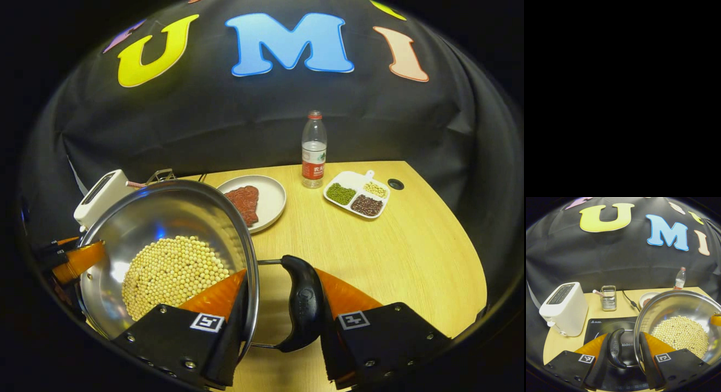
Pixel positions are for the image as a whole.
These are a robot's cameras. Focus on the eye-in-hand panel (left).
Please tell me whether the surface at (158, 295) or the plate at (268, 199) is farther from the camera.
the plate at (268, 199)
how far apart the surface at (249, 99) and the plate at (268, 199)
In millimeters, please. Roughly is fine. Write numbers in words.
three hundred twenty-eight millimetres
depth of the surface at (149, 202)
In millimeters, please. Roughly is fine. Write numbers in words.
two hundred eight millimetres
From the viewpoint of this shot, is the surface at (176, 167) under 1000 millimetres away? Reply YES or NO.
YES
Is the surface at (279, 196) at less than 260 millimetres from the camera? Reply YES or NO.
NO
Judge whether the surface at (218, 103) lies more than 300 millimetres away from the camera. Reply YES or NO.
YES
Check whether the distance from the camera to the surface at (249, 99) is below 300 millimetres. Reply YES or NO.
NO
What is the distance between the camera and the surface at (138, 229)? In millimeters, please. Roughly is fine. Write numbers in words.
two hundred nine millimetres
